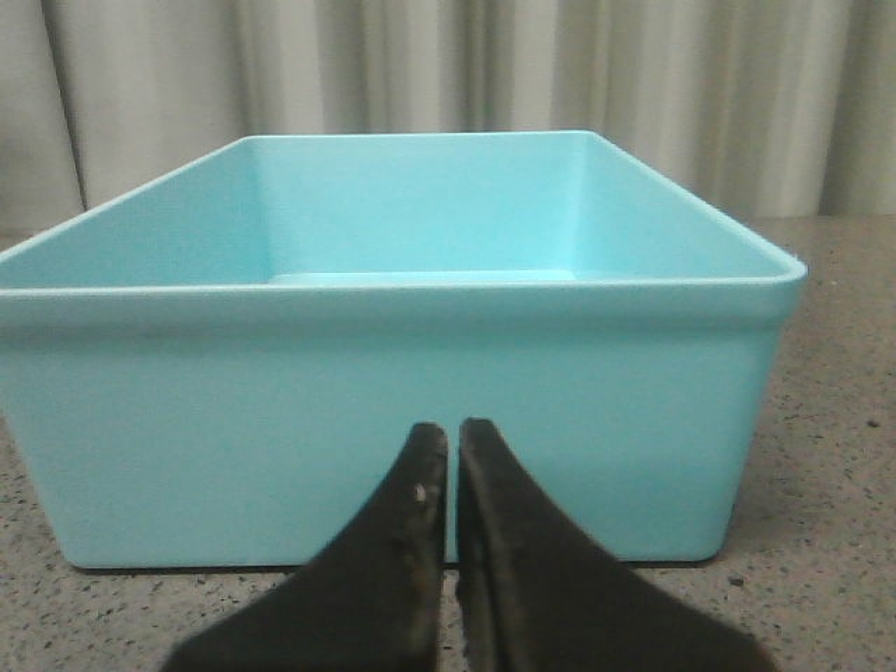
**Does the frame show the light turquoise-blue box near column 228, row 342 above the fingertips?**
yes

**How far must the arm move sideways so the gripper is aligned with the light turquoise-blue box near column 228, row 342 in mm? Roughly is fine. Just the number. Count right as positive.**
-60

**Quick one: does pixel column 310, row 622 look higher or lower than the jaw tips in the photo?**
lower

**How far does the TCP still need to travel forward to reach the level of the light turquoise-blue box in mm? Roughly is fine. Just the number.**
81

